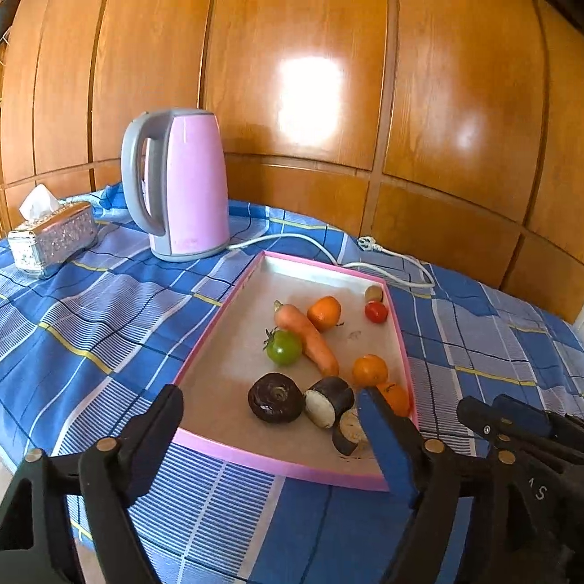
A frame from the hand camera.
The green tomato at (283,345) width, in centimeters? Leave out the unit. 3.4
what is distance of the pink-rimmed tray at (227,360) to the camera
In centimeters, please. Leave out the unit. 25.6
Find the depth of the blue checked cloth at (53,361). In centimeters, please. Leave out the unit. 22.2
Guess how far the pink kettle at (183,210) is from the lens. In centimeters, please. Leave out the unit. 37.5
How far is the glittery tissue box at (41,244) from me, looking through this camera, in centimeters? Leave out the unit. 34.5
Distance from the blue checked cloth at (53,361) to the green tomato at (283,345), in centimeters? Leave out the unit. 24.2
